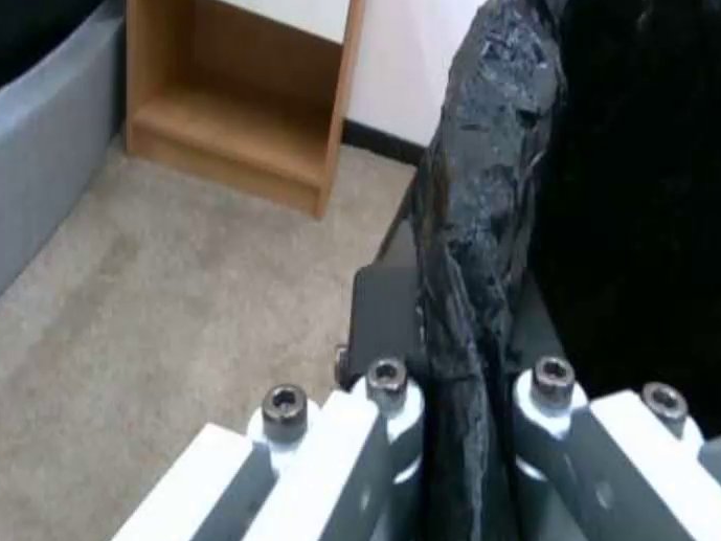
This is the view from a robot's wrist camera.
As the crow flies, the black bag at [474, 226] to the point at [363, 136] is 1.217 m.
Between the point at [363, 136] and the black bag at [474, 226], the greater distance from the camera belongs to the point at [363, 136].
Looking at the point at [24, 210] and the point at [312, 58], what sits nearer the lens is the point at [24, 210].
